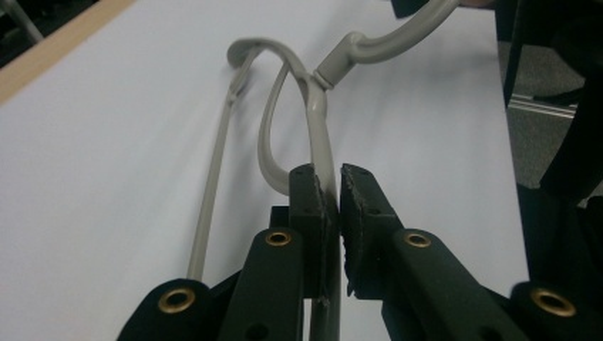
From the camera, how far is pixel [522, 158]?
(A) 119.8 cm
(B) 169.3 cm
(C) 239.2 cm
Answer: A
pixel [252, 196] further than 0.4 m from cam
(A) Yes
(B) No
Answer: B
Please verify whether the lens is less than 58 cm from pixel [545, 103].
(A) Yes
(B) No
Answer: B
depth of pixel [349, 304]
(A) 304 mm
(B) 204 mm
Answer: B
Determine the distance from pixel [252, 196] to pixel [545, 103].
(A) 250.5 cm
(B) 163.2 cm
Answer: B
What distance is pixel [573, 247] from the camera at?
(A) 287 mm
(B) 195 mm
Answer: A
